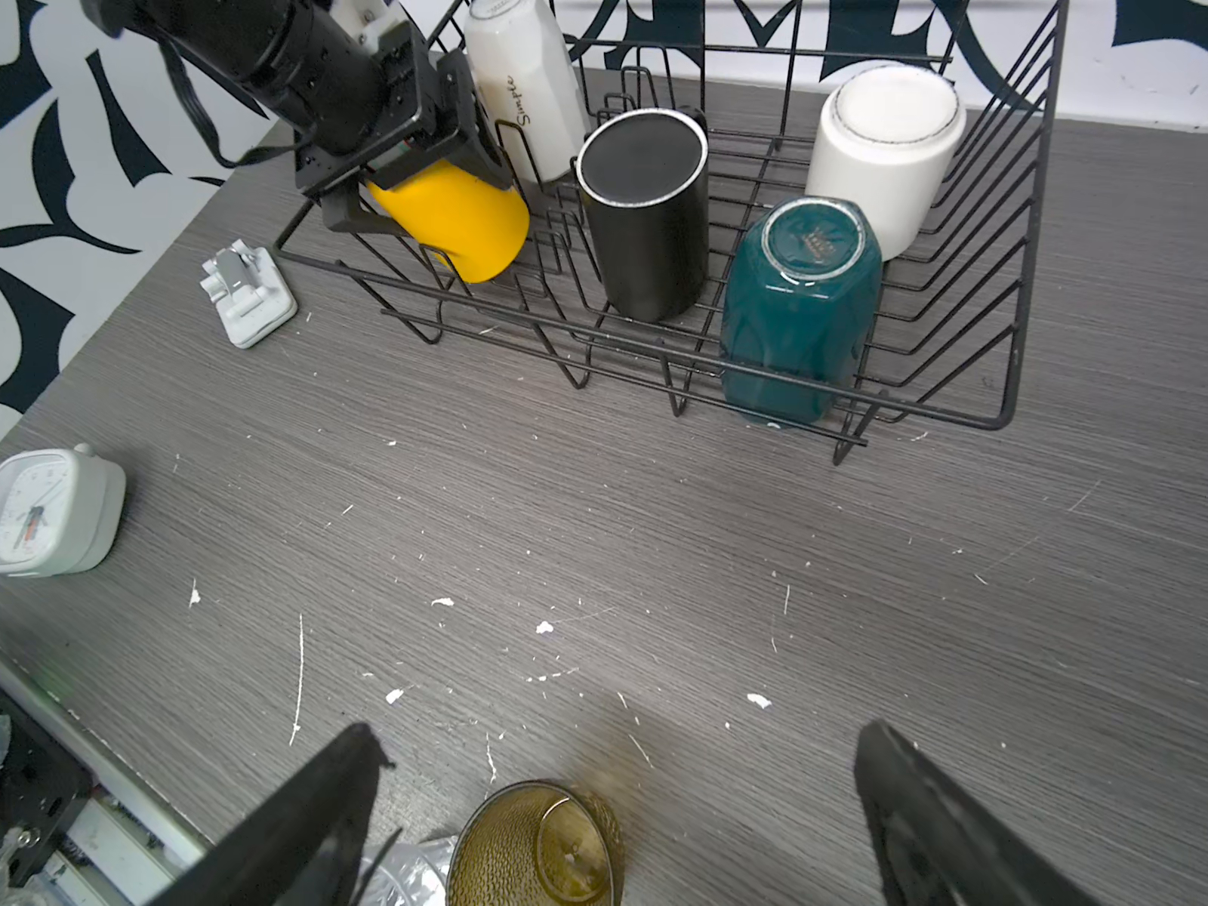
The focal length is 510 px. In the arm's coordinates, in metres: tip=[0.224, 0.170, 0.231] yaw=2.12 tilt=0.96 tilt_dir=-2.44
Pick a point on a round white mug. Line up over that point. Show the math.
Round white mug: pixel (891, 121)
Spot straight below the gripper: (700, 738)
Error right in the picture ≈ 0.147 m
Error up in the picture ≈ 0.307 m
Picture right, in the arm's axes = (cos(yaw), sin(yaw)) = (cos(2.12), sin(2.12)) = (-0.522, 0.853)
Picture up, in the arm's axes = (-sin(yaw), cos(yaw)) = (-0.853, -0.522)
Move = error right × picture right + error up × picture up = 0.147 × (-0.522, 0.853) + 0.307 × (-0.853, -0.522) = (-0.339, -0.035) m
New position = tip + move = (0.224, 0.170) + (-0.339, -0.035) = (-0.115, 0.135) m
Distance to move = √((-0.339)² + (-0.035)²) = 0.341 m
Lined up to begin with (within 0.02 m)? 0.341 ≥ 0.02, so no
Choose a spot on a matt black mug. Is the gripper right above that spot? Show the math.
Matt black mug: pixel (645, 155)
Spot straight below the gripper: (700, 738)
Error right in the picture ≈ 0.001 m
Error up in the picture ≈ 0.294 m
Picture right, in the arm's axes = (cos(yaw), sin(yaw)) = (cos(2.12), sin(2.12)) = (-0.522, 0.853)
Picture up, in the arm's axes = (-sin(yaw), cos(yaw)) = (-0.853, -0.522)
Move = error right × picture right + error up × picture up = 0.001 × (-0.522, 0.853) + 0.294 × (-0.853, -0.522) = (-0.251, -0.153) m
New position = tip + move = (0.224, 0.170) + (-0.251, -0.153) = (-0.027, 0.017) m
Distance to move = √((-0.251)² + (-0.153)²) = 0.294 m
Lined up (within 0.02 m)? 0.294 ≥ 0.02, so no
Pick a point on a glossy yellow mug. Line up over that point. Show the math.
Glossy yellow mug: pixel (458, 215)
Spot straight below the gripper: (700, 738)
Error right in the picture ≈ -0.135 m
Error up in the picture ≈ 0.306 m
Picture right, in the arm's axes = (cos(yaw), sin(yaw)) = (cos(2.12), sin(2.12)) = (-0.522, 0.853)
Picture up, in the arm's axes = (-sin(yaw), cos(yaw)) = (-0.853, -0.522)
Move = error right × picture right + error up × picture up = -0.135 × (-0.522, 0.853) + 0.306 × (-0.853, -0.522) = (-0.191, -0.275) m
New position = tip + move = (0.224, 0.170) + (-0.191, -0.275) = (0.033, -0.105) m
Distance to move = √((-0.191)² + (-0.275)²) = 0.335 m
Lined up to begin with (within 0.02 m)? 0.335 ≥ 0.02, so no
